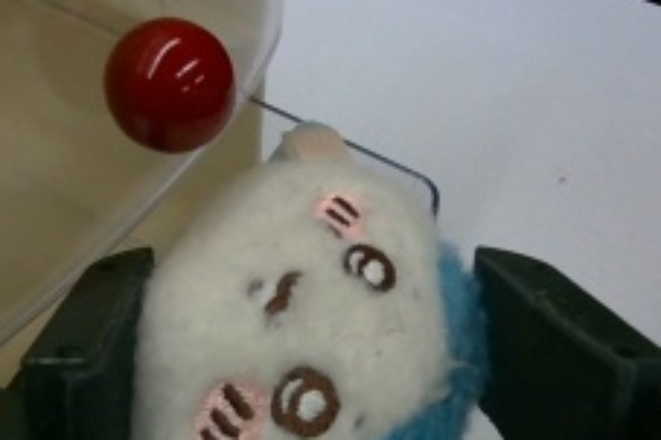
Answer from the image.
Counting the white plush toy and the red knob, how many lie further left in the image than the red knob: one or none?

none

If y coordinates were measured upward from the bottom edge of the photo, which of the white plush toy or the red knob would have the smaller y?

the white plush toy

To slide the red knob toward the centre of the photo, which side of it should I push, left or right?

left

